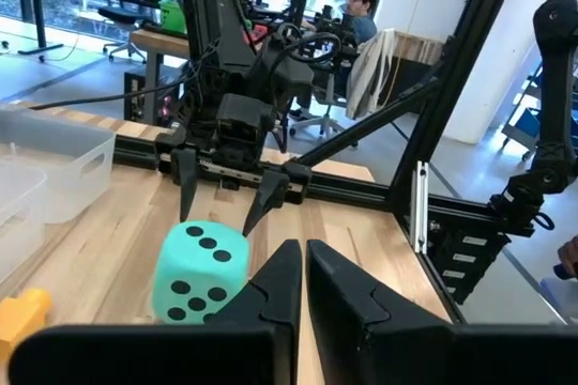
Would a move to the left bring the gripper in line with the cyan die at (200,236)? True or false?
True
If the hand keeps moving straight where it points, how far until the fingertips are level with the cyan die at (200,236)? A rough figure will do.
7 inches
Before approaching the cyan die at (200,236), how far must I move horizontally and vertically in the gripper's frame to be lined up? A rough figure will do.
3 inches left; 3 inches down
